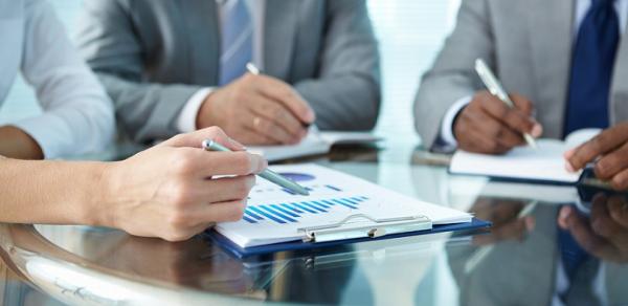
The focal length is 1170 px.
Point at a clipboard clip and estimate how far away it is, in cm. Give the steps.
Pixel: (364, 227)
Endpoints: (298, 232), (431, 222)
Size in the image = √((431 − 298)² + (232 − 222)²) = 133 px
True size ≈ 10.6 cm
Distance from the camera = focal length × true size / size in the image = 1170 × 10.6 / 133 = 93.2 cm
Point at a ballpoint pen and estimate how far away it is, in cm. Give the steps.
Pixel: (263, 173)
Endpoints: (203, 140), (309, 194)
Size in the image = √((309 − 203)² + (194 − 140)²) = 119 px
True size ≈ 9.7 cm
Distance from the camera = focal length × true size / size in the image = 1170 × 9.7 / 119 = 95.4 cm
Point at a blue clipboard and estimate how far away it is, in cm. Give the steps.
Pixel: (332, 243)
Endpoints: (206, 237), (491, 224)
Size in the image = √((491 − 206)² + (237 − 224)²) = 285 px
True size ≈ 21.9 cm
Distance from the camera = focal length × true size / size in the image = 1170 × 21.9 / 285 = 89.9 cm
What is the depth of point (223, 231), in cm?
91.9
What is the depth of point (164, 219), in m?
0.900
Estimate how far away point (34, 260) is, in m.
0.891
